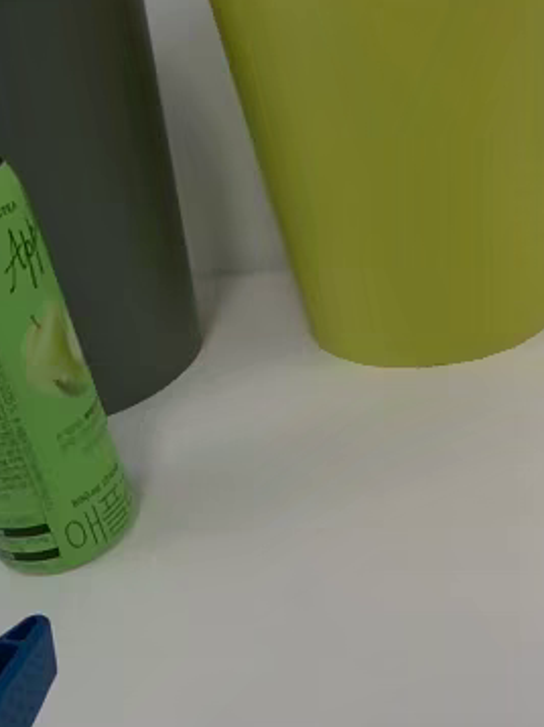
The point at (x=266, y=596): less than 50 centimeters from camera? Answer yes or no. Yes.
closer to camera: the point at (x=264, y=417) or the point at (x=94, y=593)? The point at (x=94, y=593).
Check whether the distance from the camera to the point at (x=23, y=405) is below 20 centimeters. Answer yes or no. No.
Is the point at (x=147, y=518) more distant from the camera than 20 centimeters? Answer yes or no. Yes.
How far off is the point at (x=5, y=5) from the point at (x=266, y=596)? Roughly 27.2 centimeters.
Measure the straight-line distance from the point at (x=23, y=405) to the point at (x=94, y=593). Roughly 8.3 centimeters.
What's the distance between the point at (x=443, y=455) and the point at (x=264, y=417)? Roughly 10.4 centimeters.
